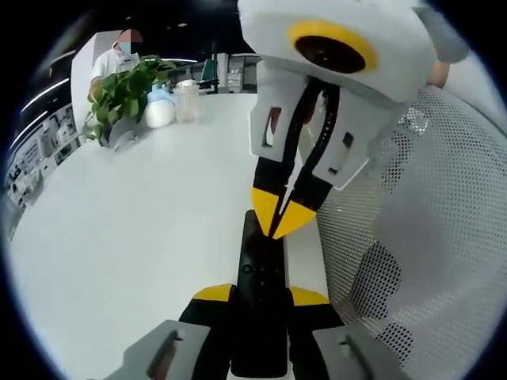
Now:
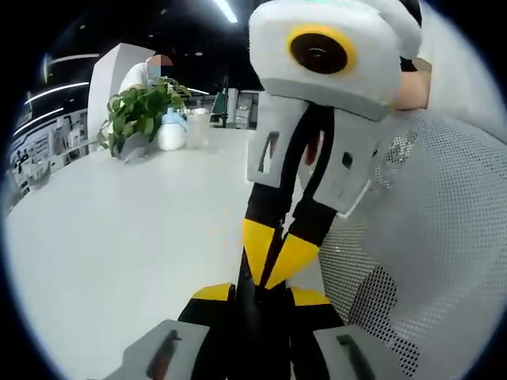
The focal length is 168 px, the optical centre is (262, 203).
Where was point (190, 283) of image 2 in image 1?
[193, 276]
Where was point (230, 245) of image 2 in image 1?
[232, 227]
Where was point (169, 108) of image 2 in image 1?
[154, 85]
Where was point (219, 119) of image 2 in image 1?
[211, 85]
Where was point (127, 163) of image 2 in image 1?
[117, 150]
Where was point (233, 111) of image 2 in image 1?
[224, 75]
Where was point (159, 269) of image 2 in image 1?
[161, 265]
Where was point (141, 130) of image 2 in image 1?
[126, 114]
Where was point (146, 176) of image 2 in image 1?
[137, 161]
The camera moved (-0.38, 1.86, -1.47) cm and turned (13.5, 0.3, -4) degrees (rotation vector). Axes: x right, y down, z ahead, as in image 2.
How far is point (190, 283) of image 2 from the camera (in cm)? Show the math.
Same point in image 1: (193, 276)
Lens distortion: too large to triangulate
Depth by eye ~ 12.3 cm
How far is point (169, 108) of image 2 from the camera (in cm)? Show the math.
Same point in image 1: (154, 85)
Lens distortion: too large to triangulate
Depth by eye ~ 46.8 cm
